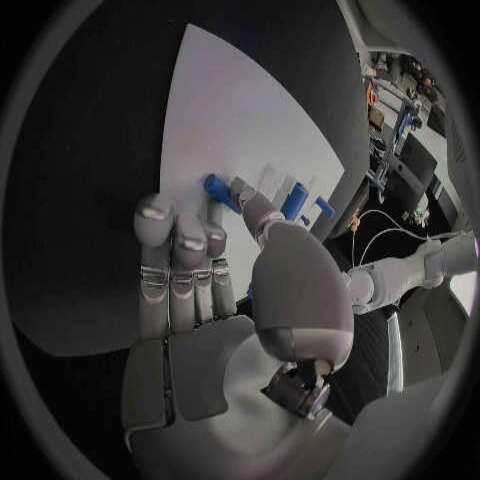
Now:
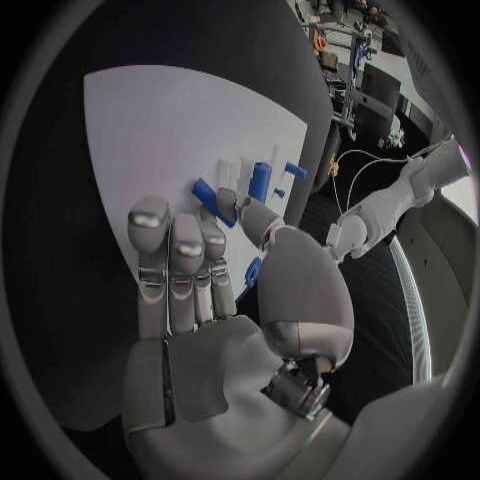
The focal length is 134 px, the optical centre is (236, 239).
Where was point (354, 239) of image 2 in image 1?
[360, 294]
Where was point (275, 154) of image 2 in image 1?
[312, 183]
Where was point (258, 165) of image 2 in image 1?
[298, 185]
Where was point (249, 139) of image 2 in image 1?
[295, 159]
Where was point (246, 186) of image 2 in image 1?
[282, 199]
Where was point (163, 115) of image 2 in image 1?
[237, 101]
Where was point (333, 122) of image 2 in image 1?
[366, 178]
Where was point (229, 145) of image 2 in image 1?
[279, 156]
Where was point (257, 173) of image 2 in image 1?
[296, 192]
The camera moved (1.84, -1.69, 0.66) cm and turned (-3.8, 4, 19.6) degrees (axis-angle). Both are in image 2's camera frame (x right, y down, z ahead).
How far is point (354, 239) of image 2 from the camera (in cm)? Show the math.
In image 1: (360, 294)
Lens distortion: too large to triangulate
Depth by eye ≈ 29.1 cm
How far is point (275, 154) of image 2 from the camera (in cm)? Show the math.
In image 1: (312, 183)
Lens distortion: too large to triangulate
Depth by eye ≈ 20.9 cm
